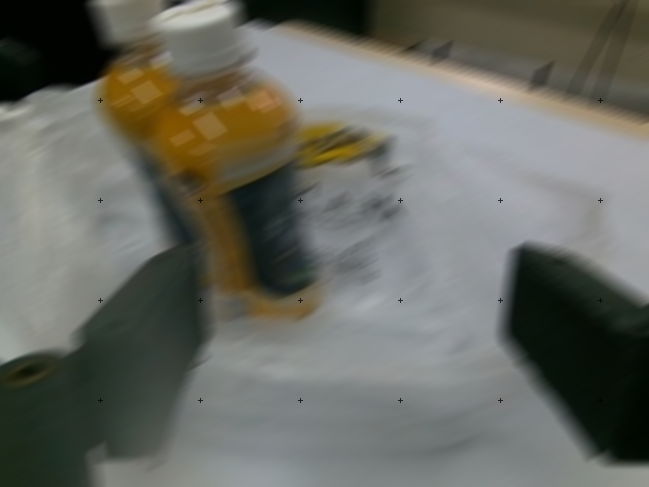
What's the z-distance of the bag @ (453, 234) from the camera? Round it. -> approx. 26 cm
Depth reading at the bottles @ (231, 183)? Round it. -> approx. 16 cm
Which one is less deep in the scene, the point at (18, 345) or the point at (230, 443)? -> the point at (230, 443)
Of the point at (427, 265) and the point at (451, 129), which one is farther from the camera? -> the point at (451, 129)
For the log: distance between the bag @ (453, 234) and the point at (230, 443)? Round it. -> approx. 17 cm
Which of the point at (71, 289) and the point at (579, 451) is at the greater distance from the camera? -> the point at (71, 289)
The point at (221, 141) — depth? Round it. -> approx. 16 cm
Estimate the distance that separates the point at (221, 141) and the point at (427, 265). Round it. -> approx. 14 cm
